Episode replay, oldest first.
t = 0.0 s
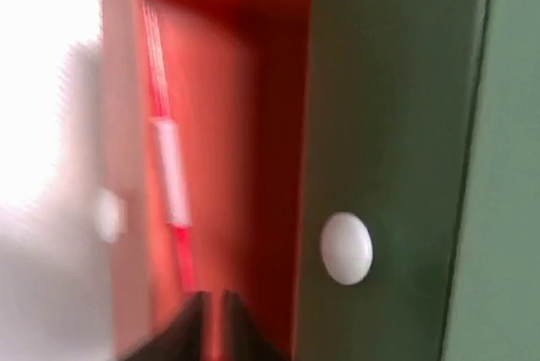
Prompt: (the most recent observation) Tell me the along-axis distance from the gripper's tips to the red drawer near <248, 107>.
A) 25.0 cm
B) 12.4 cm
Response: B) 12.4 cm

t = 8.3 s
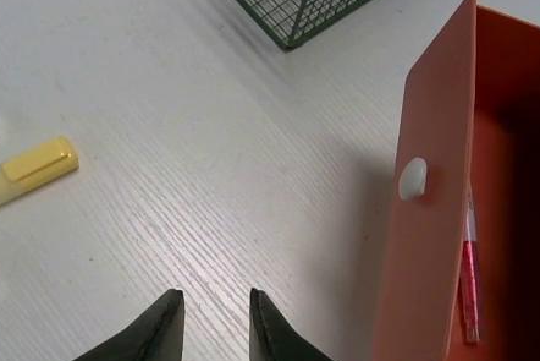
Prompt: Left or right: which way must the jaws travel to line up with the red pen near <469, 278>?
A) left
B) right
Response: B) right

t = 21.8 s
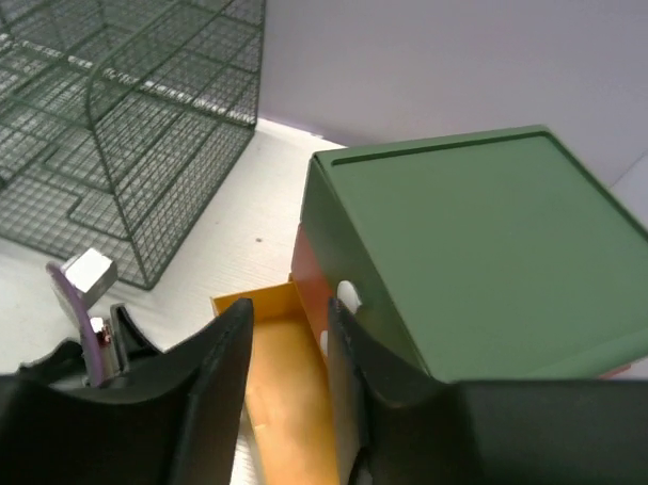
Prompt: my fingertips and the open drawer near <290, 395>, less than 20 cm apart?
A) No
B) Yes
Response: A) No

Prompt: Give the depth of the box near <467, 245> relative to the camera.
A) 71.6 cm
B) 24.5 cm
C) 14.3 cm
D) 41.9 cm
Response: B) 24.5 cm

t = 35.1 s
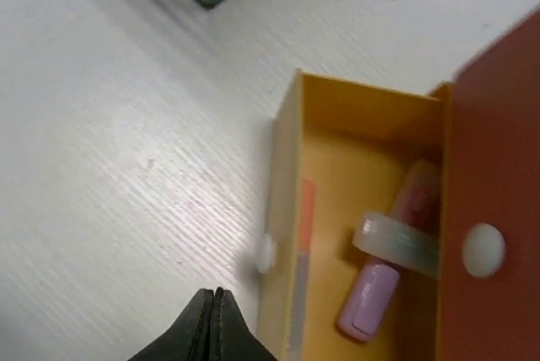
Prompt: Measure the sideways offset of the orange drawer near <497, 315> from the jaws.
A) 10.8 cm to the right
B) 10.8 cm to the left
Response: A) 10.8 cm to the right

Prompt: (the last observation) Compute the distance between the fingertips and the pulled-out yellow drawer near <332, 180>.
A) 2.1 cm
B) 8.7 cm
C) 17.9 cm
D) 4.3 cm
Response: C) 17.9 cm

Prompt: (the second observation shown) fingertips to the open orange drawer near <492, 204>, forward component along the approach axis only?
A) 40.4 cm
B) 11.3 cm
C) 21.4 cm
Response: B) 11.3 cm

